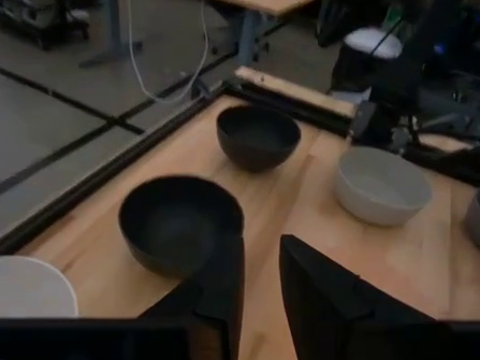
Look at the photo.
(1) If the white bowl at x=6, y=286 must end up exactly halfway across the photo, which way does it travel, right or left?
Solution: right
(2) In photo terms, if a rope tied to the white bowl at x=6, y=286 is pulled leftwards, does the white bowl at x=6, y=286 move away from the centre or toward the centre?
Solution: away from the centre
